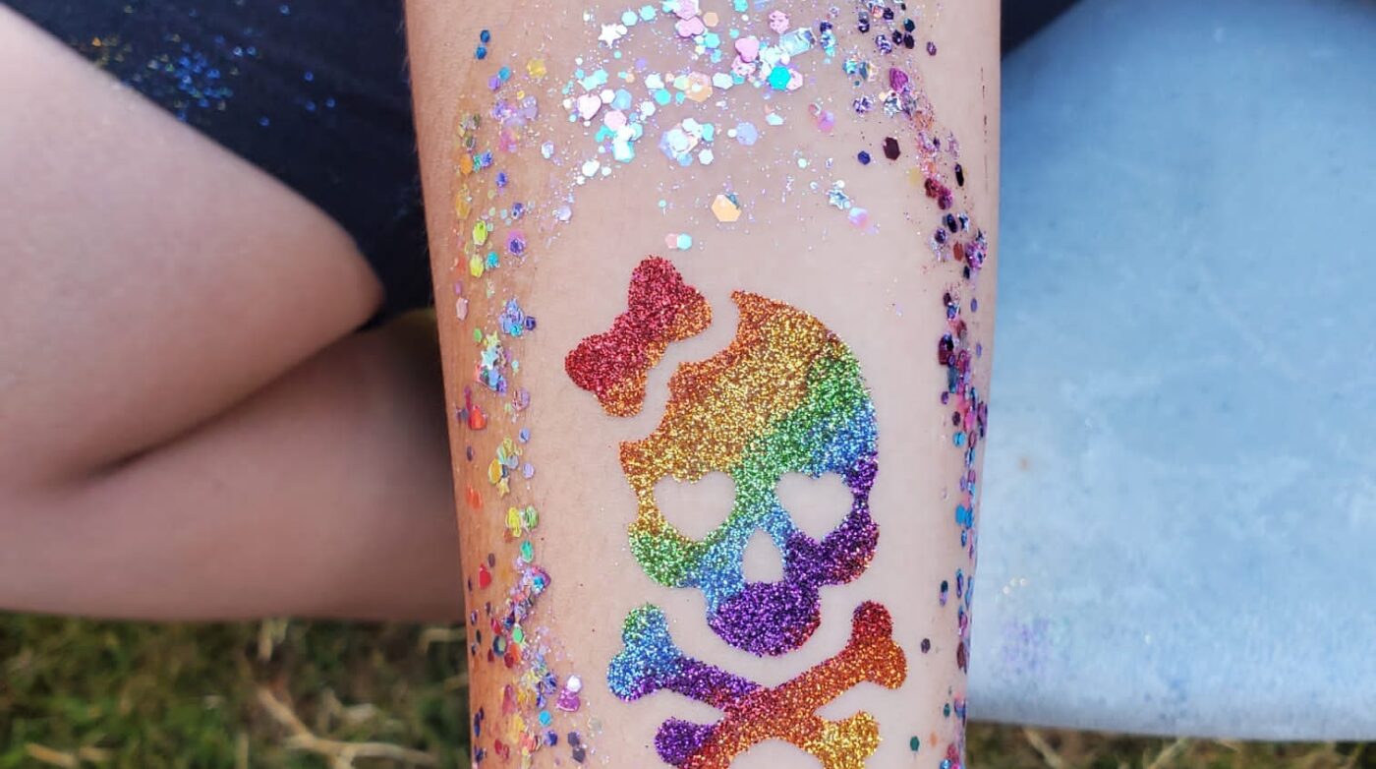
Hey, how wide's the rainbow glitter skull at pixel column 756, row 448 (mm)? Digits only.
36
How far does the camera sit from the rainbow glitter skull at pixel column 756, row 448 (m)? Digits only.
0.205
